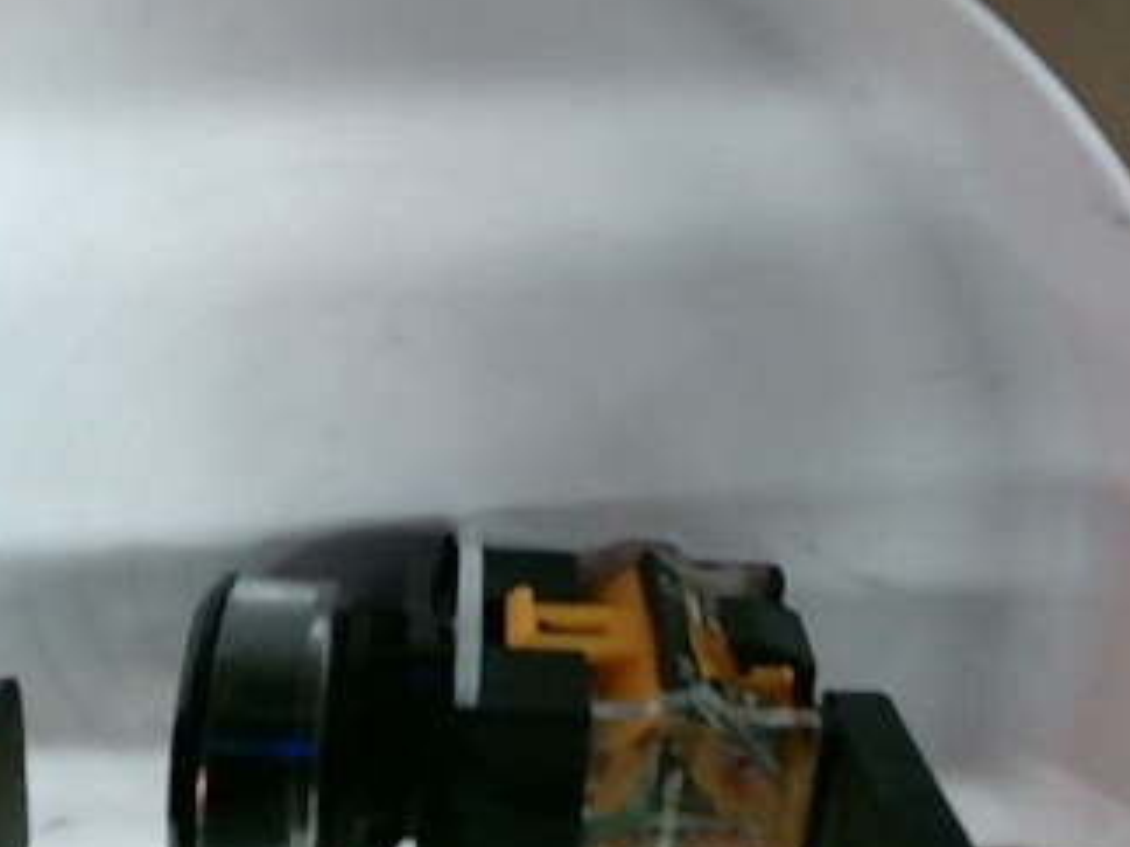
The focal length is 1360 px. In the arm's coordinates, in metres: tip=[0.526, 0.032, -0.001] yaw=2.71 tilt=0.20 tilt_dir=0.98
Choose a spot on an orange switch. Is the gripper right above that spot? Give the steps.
Orange switch: pixel (516, 750)
Spot straight below the gripper: (433, 722)
Gap right in the image: about 0.011 m
Gap up in the image: about 0.015 m (as if seen from straight overhead; perspective puts the point's pixel below the landing spot)
Image right, in the arm's axes = (cos(yaw), sin(yaw)) = (cos(2.71), sin(2.71)) = (-0.908, 0.418)
Image up, in the arm's axes = (-sin(yaw), cos(yaw)) = (-0.418, -0.908)
Move = gap right * image right + gap up * image up = 0.011 * (-0.908, 0.418) + 0.015 * (-0.418, -0.908) = (-0.016, -0.009) m
Goal = tip + move = (0.526, 0.032) + (-0.016, -0.009) = (0.510, 0.023) m
Distance to move = sqrt((-0.016)^2 + (-0.009)^2) = 0.018 m
Lined up (within 0.02 m)? 0.018 < 0.02, so yes
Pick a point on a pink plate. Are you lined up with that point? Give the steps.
Pink plate: pixel (341, 152)
Spot straight below the gripper: (433, 722)
Gap right in the image: about -0.008 m
Gap up in the image: about 0.070 m
Image right, in the arm's axes = (cos(yaw), sin(yaw)) = (cos(2.71), sin(2.71)) = (-0.908, 0.418)
Image up, in the arm's axes = (-sin(yaw), cos(yaw)) = (-0.418, -0.908)
Move = gap right * image right + gap up * image up = -0.008 * (-0.908, 0.418) + 0.070 * (-0.418, -0.908) = (-0.022, -0.067) m
Goal = tip + move = (0.526, 0.032) + (-0.022, -0.067) = (0.504, -0.035) m
Distance to move = sqrt((-0.022)^2 + (-0.067)^2) = 0.071 m
Lined up (within 0.02 m)? 0.071 >= 0.02, so no
